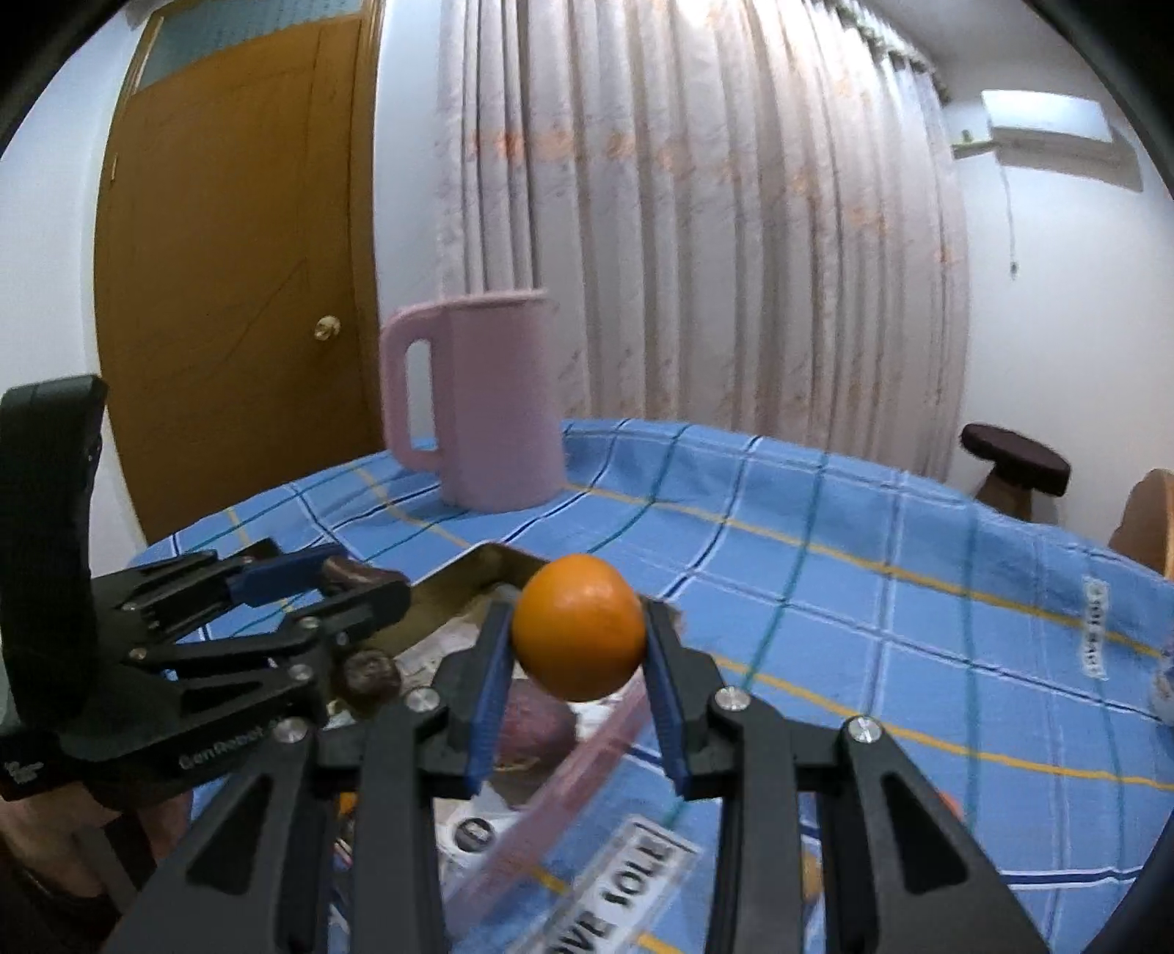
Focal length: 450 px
**Question:** Which is the narrower of the two in the real world, the orange at (577, 630) or the pink jug? Answer in JSON.
**Answer:** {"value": "orange"}

**Question:** If the orange at (577, 630) stays put, does the pink jug need a nudge closer to the camera or farther from the camera to meet it? Answer in JSON.
**Answer:** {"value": "closer"}

**Question:** With respect to the pink jug, does the orange at (577, 630) appear down or up in the frame? Answer in JSON.
**Answer:** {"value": "down"}

